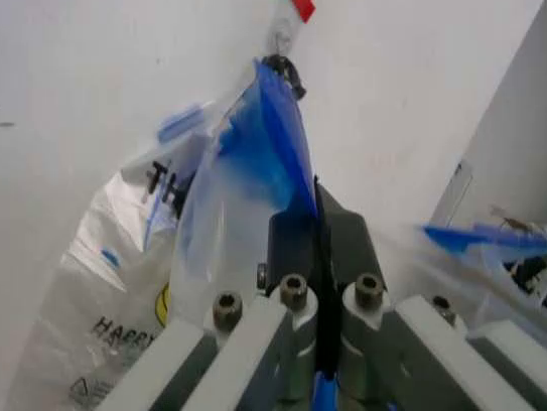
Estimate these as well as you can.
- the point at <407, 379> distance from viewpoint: 7 centimeters.
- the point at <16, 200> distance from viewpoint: 34 centimeters.
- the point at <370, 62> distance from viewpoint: 49 centimeters.
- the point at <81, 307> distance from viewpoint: 36 centimeters.
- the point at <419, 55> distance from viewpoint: 53 centimeters.
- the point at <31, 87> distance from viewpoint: 31 centimeters.
